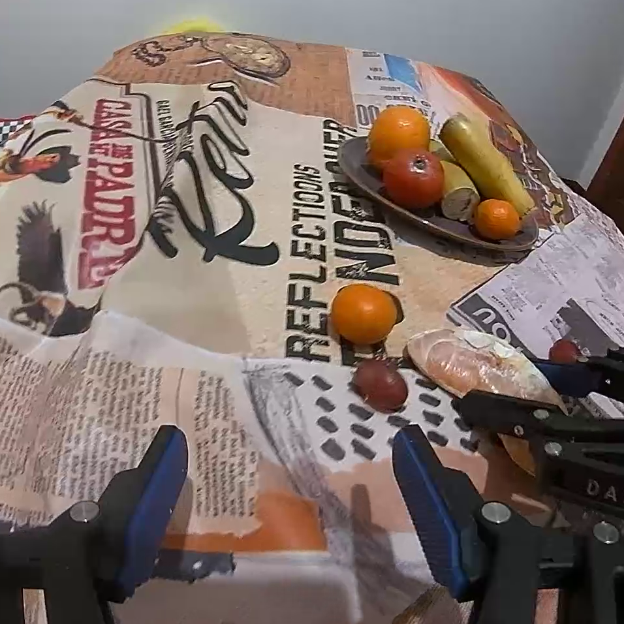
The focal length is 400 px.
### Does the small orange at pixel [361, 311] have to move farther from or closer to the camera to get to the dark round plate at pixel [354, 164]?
farther

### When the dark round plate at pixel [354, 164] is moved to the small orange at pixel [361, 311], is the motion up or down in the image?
down

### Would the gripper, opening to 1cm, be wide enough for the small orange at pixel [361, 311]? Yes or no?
No

